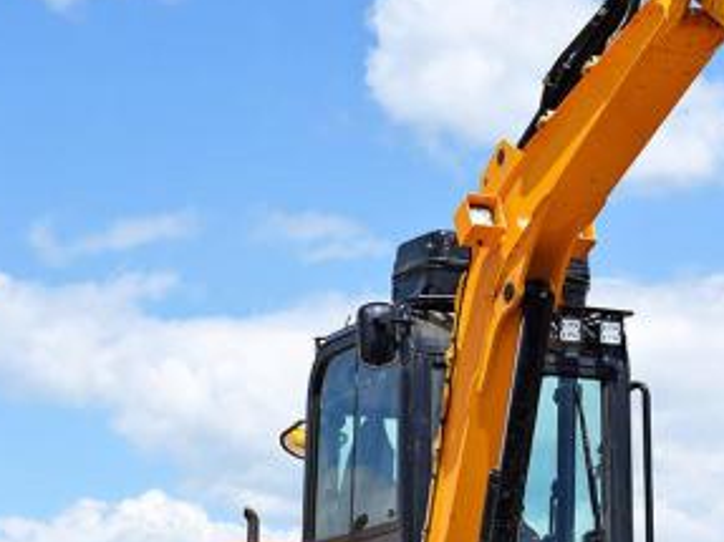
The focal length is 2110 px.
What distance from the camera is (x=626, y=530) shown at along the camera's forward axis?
34.4 ft

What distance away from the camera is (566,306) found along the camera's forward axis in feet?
35.9

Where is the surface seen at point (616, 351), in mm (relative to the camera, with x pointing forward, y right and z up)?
(10855, 1320, -417)

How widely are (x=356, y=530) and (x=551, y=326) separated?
163 cm

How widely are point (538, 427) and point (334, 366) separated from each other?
125 centimetres

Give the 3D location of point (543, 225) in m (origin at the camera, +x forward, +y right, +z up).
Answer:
(10.27, 0.89, 0.22)

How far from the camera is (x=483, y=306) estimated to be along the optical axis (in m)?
10.5

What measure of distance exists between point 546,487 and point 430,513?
61 cm

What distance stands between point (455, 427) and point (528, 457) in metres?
0.40

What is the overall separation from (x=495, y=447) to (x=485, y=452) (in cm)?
6

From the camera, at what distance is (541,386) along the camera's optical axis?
1034 centimetres

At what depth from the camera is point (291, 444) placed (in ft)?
38.6

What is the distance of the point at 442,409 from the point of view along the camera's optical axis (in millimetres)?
10518

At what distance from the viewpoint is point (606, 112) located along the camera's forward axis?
10012 millimetres

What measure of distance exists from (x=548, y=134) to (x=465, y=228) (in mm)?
670

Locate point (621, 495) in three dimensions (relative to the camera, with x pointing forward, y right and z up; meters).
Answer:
(10.58, 1.32, -1.14)

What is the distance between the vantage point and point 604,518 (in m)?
10.5

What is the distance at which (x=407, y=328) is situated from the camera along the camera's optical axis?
1081 centimetres
